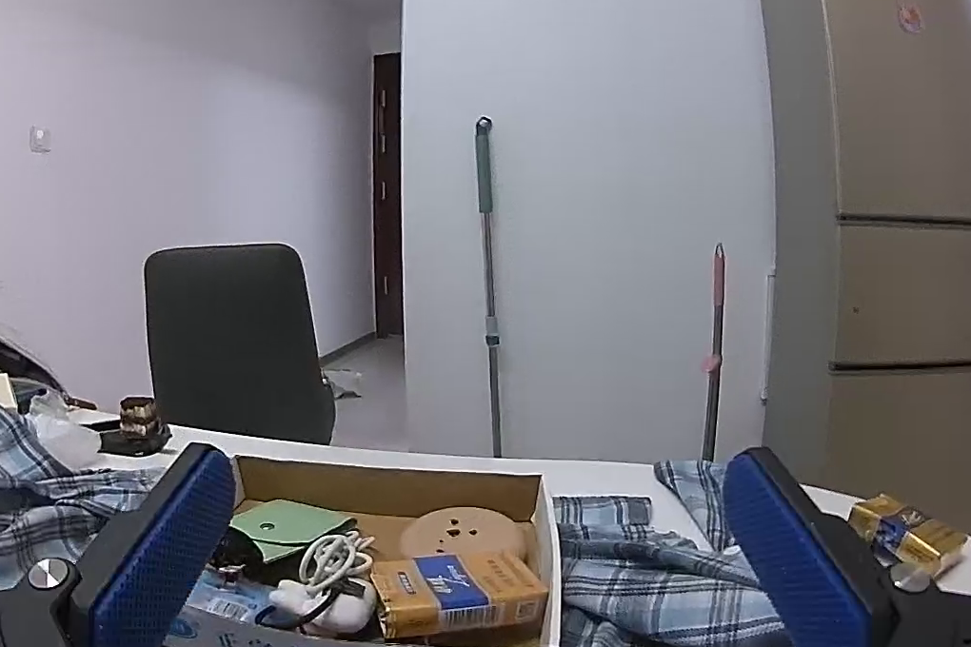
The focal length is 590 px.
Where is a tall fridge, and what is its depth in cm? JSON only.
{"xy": [912, 291], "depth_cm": 78.6}
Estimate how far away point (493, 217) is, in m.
1.47
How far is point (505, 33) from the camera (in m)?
1.41
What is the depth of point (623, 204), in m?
1.39
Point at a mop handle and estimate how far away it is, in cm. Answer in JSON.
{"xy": [484, 124], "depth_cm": 143.9}
